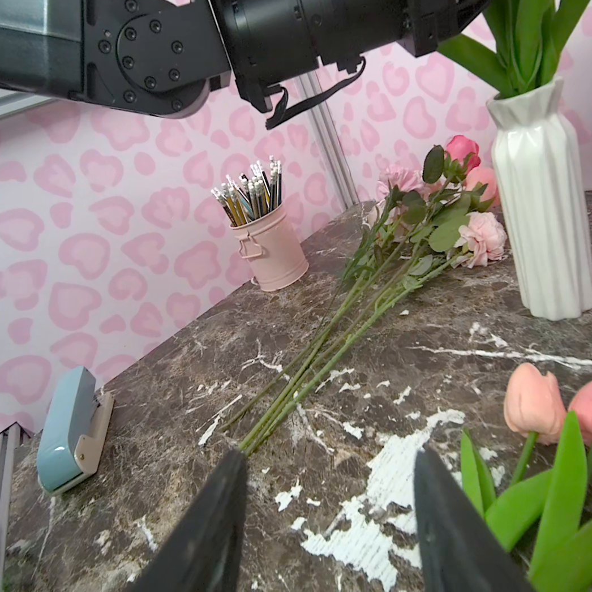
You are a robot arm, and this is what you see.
Tell the distance of the fingers tips to the pale blue stapler at (x=72, y=427). No need to be exact. -> ~43 cm.
